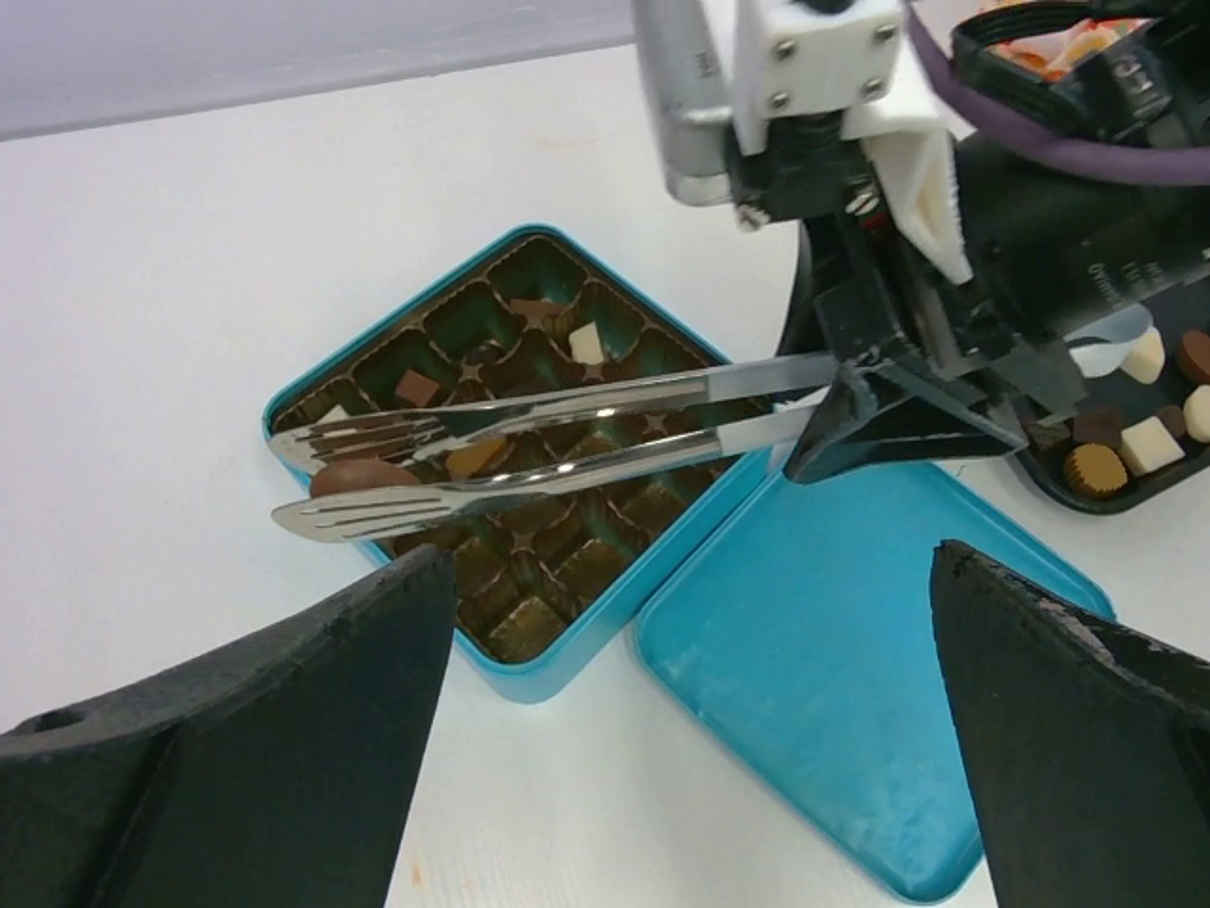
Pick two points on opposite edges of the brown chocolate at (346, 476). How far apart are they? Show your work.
Real size ~ 2.9 cm
Endpoints: (311, 481), (405, 469)
Size in the image = sqrt((405 - 311)**2 + (481 - 469)**2) = 95 px
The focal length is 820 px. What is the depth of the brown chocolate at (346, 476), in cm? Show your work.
Depth = focal length * real size / size in the image = 820 * 2.9 / 95 = 25.0 cm
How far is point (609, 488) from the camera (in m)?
0.411
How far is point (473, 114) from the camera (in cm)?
55.6
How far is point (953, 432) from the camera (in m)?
0.246
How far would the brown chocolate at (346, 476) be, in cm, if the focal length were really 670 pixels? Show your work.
Depth = focal length * real size / size in the image = 670 * 2.9 / 95 = 20.5 cm
